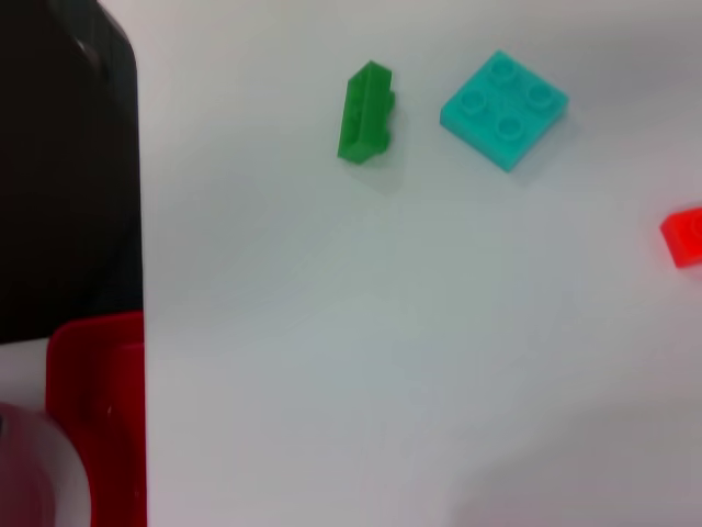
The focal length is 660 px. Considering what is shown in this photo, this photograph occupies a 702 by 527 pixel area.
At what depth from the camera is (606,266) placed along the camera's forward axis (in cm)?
21.5

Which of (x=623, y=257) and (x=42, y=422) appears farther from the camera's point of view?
(x=42, y=422)

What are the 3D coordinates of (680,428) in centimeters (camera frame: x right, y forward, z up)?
(9.5, 19.8, -4.8)

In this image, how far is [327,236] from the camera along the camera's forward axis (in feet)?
0.749

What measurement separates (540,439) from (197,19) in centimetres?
20.0

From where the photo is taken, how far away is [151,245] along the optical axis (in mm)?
234

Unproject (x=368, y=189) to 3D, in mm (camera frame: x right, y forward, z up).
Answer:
(4, 232, 27)

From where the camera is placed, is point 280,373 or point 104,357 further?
point 104,357

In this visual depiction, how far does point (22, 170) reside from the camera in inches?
28.28

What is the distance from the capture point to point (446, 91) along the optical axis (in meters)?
0.242

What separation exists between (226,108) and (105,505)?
0.564 metres

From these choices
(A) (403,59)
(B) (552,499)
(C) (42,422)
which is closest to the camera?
(B) (552,499)

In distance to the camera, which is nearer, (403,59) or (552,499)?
(552,499)

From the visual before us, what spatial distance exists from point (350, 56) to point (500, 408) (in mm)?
139

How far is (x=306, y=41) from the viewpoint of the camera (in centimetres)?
25.5

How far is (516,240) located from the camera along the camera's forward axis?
8.71 inches

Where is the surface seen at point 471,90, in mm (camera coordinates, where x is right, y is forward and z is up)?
(40, 233, 62)

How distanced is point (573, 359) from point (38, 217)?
2.320ft

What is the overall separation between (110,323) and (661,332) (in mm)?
603

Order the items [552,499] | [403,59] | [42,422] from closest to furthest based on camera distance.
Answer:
[552,499]
[403,59]
[42,422]

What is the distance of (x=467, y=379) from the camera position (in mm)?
209

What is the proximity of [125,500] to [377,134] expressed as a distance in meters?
0.616

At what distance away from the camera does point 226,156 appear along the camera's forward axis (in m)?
0.242
